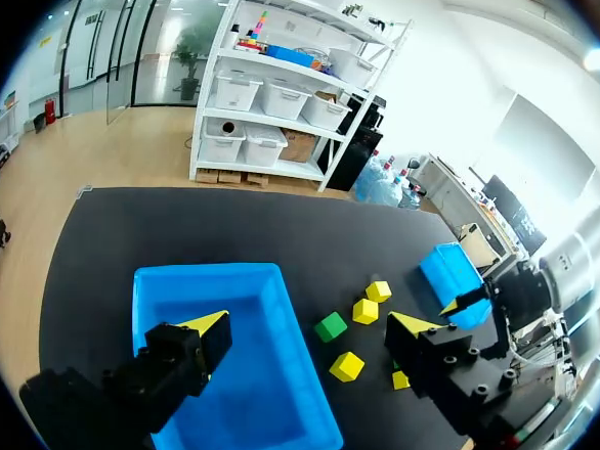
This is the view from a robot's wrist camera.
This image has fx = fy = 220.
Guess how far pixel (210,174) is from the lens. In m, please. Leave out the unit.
1.479
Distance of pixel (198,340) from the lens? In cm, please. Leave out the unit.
7.4
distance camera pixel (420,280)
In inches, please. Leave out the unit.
17.7
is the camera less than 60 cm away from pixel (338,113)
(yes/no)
No.
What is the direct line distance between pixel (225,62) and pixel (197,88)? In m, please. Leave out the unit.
1.350
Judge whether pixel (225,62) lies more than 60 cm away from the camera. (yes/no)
Yes.
